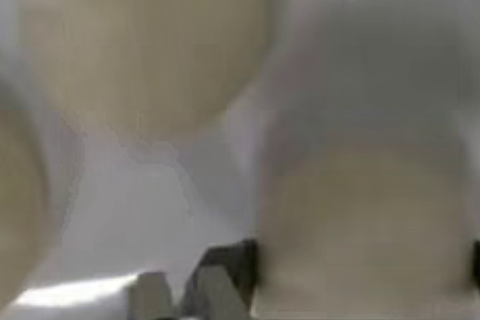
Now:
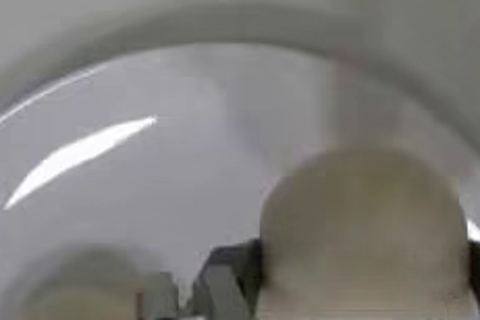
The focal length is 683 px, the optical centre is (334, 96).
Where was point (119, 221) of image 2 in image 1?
out of view
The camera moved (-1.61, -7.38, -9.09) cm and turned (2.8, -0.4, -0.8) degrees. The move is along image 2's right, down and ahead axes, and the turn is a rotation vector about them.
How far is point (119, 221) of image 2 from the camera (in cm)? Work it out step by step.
Match in image 1: out of view, so can't triangulate
Estimated depth ~ 31.8 cm
